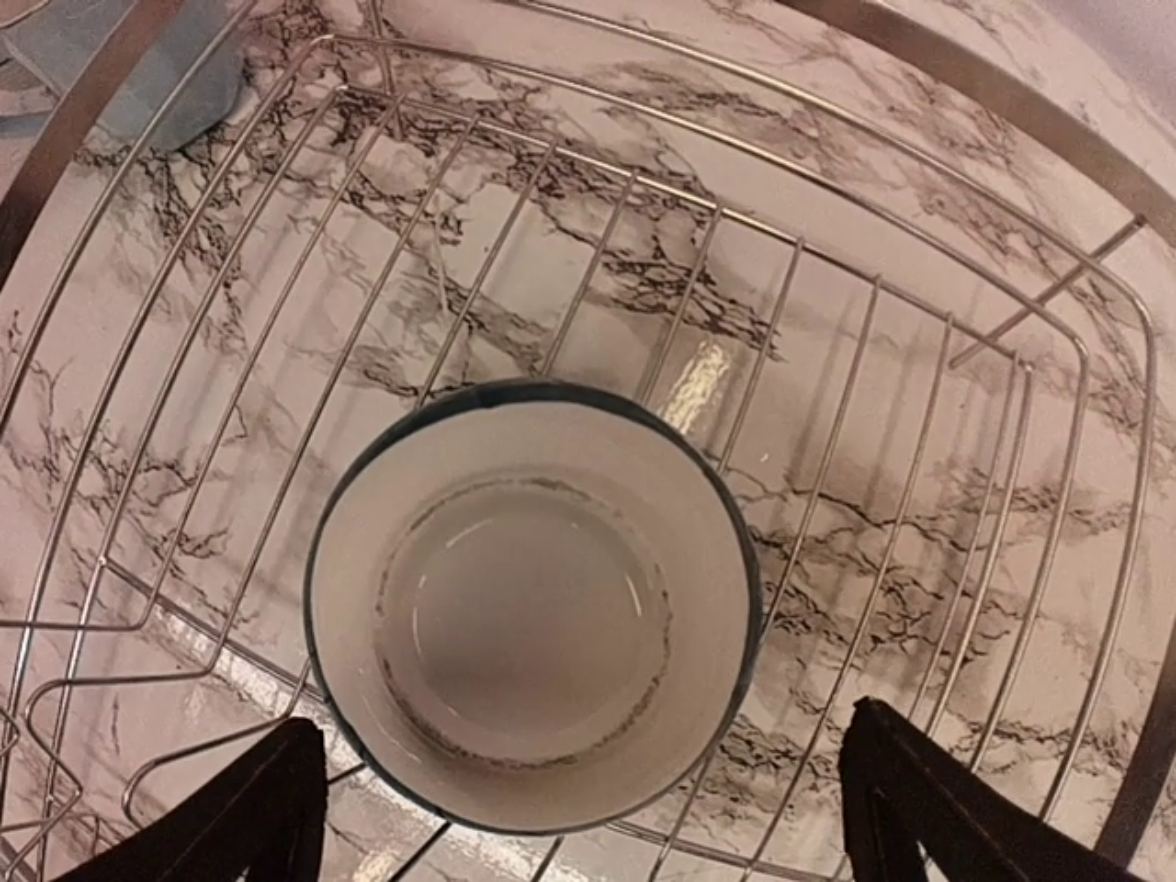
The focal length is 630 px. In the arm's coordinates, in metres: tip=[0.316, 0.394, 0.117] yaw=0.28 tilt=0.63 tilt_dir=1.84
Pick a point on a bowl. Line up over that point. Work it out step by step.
Bowl: at (533, 605)
Spot straight below the gripper: (578, 732)
Gap right in the image ≈ -0.008 m
Gap up in the image ≈ 0.024 m
Image right, in the arm's axes = (cos(yaw), sin(yaw)) = (cos(0.28), sin(0.28)) = (0.961, 0.276)
Image up, in the arm's axes = (-sin(yaw), cos(yaw)) = (-0.276, 0.961)
Move = gap right × image right + gap up × image up = -0.008 × (0.961, 0.276) + 0.024 × (-0.276, 0.961) = (-0.014, 0.021) m
Goal = tip + move = (0.316, 0.394) + (-0.014, 0.021) = (0.302, 0.415) m
Distance to move = √((-0.014)² + 0.021²) = 0.025 m
Lined up before moving (within 0.02 m)? 0.025 ≥ 0.02, so no
